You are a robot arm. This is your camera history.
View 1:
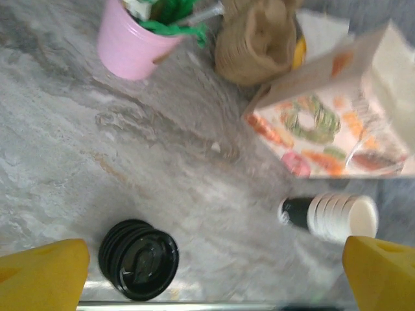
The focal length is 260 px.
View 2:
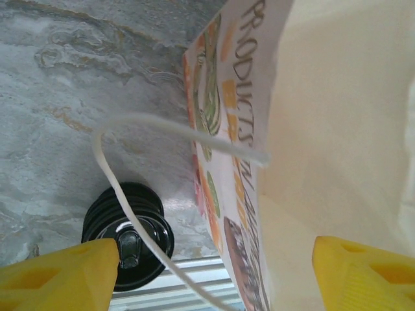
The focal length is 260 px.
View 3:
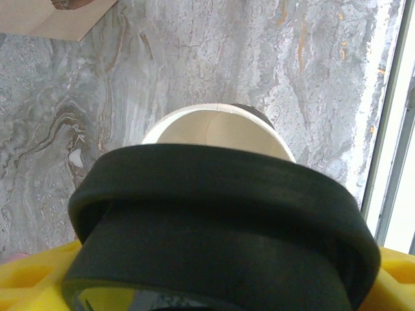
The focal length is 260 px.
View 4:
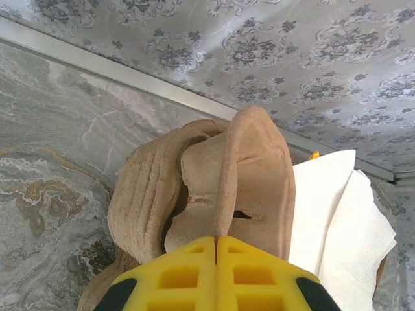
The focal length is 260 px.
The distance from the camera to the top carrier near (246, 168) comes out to 159 millimeters.
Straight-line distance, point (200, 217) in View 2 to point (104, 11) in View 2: 296 millimeters.
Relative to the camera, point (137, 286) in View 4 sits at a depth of 60 millimeters.
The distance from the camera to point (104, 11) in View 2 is 295 millimeters.
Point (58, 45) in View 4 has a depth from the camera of 255 millimeters.
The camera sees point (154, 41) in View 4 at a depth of 258 millimeters.
